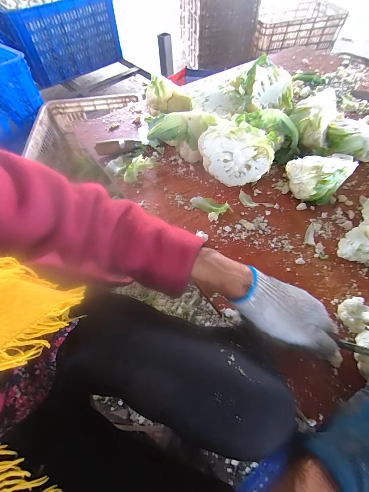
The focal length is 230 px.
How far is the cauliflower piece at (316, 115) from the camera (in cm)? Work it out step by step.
Edges: (318, 92), (318, 149)
Actual size ≈ 11.6 cm
Size in pixels = 149 - 92 = 57 px
Distance = focal length · actual size / size in pixels = 230 · 11.6 / 57 = 46.8 cm
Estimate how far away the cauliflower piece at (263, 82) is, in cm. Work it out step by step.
Edges: (234, 82), (292, 82)
Actual size ≈ 12.3 cm
Size in pixels = 292 - 234 = 58 px
Distance = focal length · actual size / size in pixels = 230 · 12.3 / 58 = 48.8 cm
